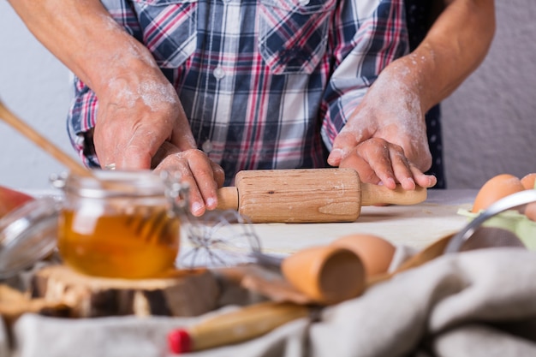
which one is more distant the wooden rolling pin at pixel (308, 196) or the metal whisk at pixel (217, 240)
wooden rolling pin
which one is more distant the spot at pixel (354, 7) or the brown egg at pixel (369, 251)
spot at pixel (354, 7)
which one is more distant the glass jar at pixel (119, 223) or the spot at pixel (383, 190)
spot at pixel (383, 190)
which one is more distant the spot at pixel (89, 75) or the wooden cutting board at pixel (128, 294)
spot at pixel (89, 75)
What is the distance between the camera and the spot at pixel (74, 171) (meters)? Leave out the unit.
0.806
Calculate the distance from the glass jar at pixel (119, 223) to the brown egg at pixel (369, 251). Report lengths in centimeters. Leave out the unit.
20.8
